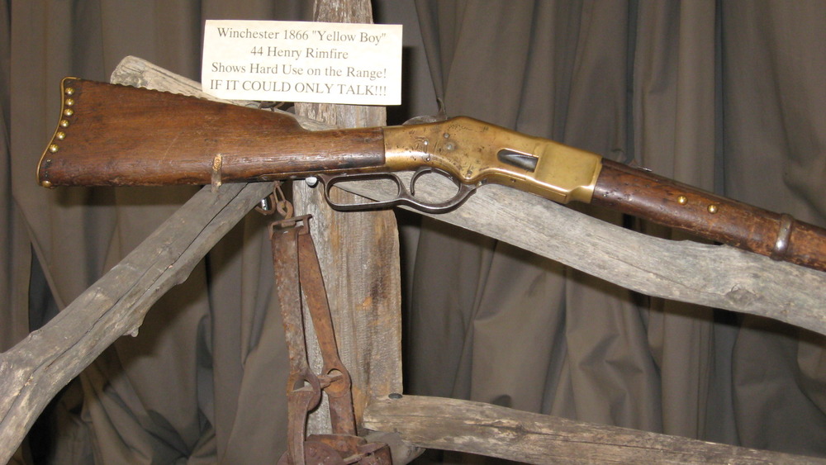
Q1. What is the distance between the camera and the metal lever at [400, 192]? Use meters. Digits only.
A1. 0.883

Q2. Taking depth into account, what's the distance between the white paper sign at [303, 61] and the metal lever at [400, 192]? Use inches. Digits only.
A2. 6.9

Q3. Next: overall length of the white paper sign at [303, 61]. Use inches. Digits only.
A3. 8.2

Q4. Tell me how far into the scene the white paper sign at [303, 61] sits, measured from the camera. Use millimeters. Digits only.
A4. 909

